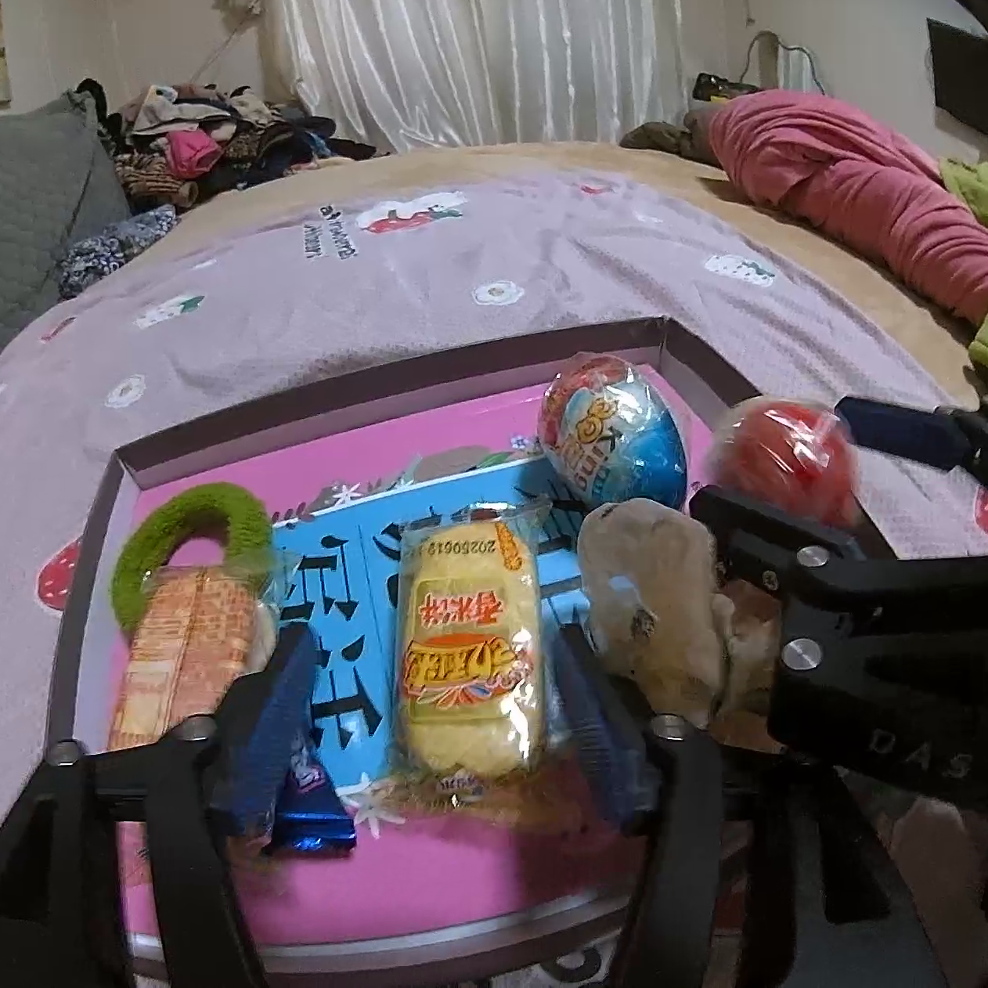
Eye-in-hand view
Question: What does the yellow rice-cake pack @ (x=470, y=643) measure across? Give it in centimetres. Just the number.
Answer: 3.9

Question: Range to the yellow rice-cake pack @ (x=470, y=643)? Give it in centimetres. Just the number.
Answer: 12.5

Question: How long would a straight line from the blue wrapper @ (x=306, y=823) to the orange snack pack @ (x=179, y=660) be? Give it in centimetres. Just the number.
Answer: 5.5

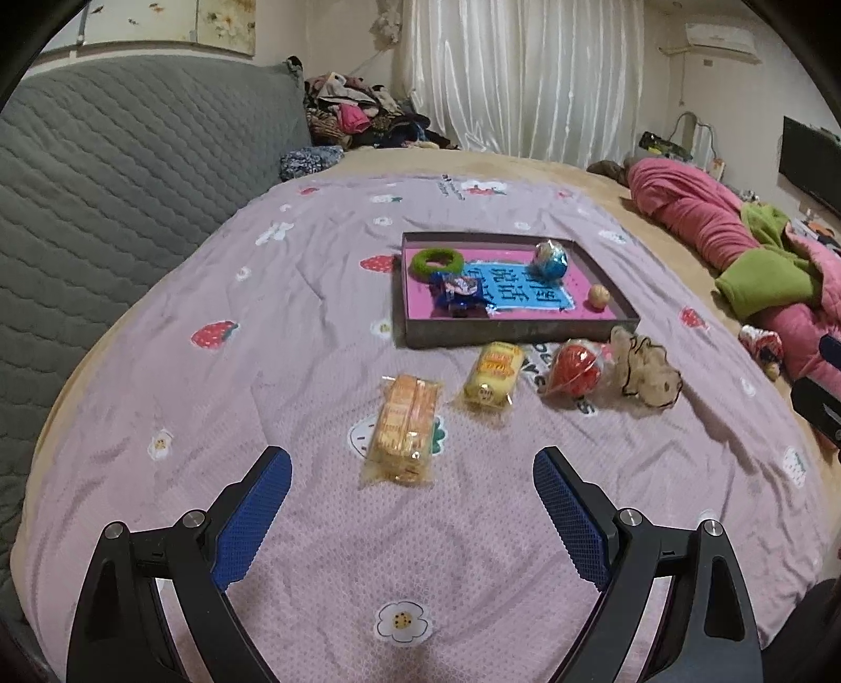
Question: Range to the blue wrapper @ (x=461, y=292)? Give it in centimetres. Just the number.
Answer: 37.2

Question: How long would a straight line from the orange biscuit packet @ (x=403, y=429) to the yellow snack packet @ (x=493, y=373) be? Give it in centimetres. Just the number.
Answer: 9.8

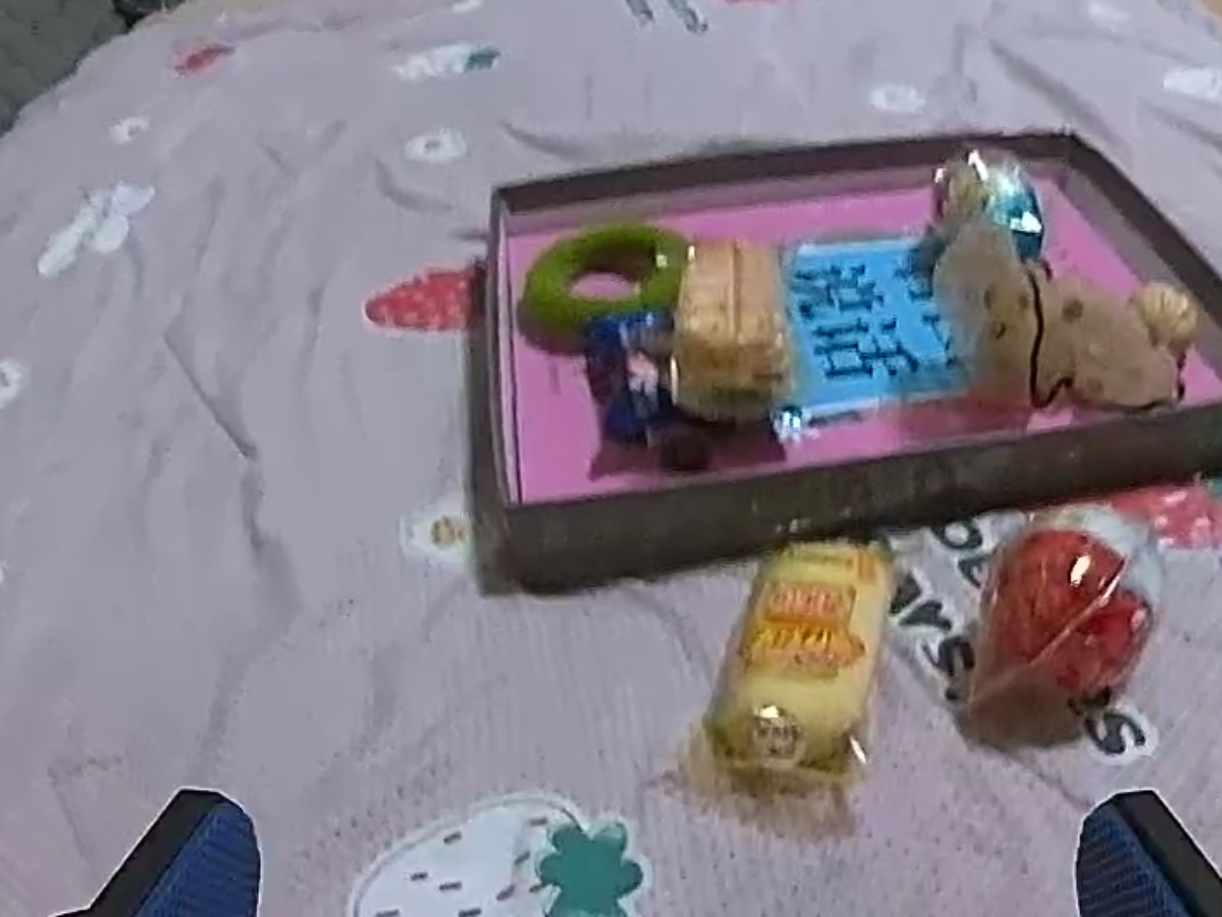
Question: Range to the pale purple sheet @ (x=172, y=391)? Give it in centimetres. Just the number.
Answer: 43.9

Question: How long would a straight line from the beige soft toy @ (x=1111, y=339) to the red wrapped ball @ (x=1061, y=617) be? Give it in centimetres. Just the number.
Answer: 12.3

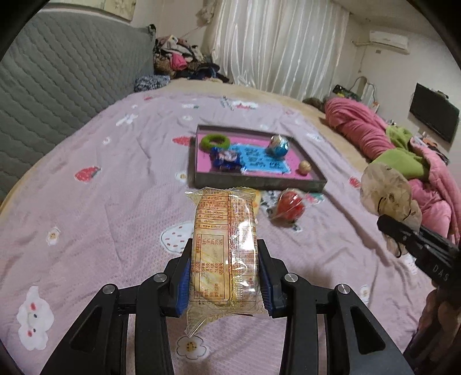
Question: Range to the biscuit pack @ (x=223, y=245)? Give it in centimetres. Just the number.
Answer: 10.1

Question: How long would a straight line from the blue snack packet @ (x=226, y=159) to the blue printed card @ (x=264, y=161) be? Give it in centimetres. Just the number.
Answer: 11.7

